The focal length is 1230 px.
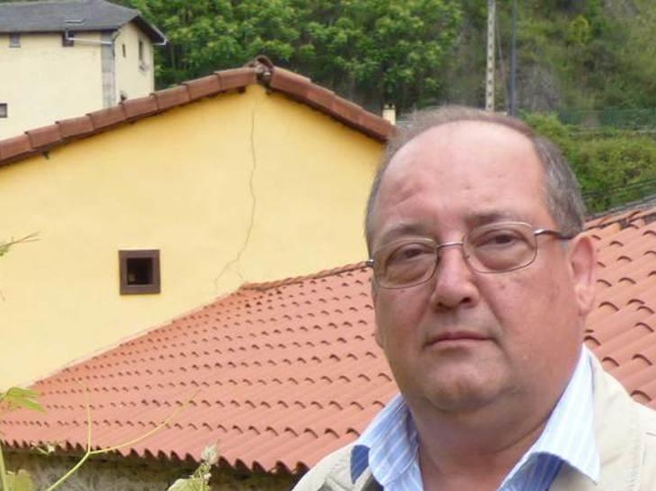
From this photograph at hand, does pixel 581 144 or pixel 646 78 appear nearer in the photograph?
pixel 581 144

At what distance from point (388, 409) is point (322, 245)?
9424 mm

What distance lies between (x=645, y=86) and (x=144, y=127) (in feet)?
169

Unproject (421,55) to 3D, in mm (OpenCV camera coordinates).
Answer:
(4138, -8453, 54490)

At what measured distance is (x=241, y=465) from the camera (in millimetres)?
5509

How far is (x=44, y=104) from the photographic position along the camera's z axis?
41449 mm

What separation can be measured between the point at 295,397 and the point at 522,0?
194 ft

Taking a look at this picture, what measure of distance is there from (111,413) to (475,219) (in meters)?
6.27

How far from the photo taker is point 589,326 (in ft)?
16.8

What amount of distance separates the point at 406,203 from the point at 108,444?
208 inches

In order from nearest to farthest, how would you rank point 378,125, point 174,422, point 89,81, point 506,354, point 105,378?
point 506,354 < point 174,422 < point 105,378 < point 378,125 < point 89,81

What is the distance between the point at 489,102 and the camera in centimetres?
3301

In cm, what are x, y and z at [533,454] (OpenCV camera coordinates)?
(27, 28, 163)

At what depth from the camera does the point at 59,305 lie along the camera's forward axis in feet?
34.3

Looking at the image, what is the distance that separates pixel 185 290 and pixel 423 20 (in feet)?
152

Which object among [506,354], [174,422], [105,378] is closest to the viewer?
[506,354]

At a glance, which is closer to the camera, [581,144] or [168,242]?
[168,242]

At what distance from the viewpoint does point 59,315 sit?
34.2ft

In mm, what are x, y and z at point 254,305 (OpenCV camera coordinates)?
(-598, 486, 10030)

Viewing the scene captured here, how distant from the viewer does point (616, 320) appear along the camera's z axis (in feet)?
16.4

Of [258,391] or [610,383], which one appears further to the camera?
[258,391]

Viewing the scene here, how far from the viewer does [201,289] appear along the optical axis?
10892mm

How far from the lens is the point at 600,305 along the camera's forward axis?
5.34 m
